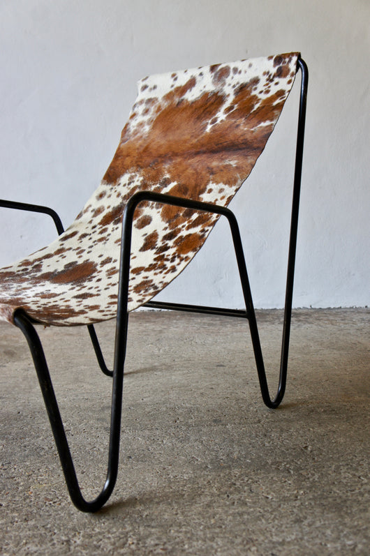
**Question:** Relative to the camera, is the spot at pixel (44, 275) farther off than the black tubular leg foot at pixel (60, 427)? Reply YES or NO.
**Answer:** YES

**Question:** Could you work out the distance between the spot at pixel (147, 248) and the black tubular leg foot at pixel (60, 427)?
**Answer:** 60.9 cm

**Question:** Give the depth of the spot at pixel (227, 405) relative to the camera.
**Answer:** 202.2 cm

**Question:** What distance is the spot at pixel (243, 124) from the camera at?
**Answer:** 186.7 cm

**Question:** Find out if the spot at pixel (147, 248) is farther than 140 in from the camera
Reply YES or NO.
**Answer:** NO

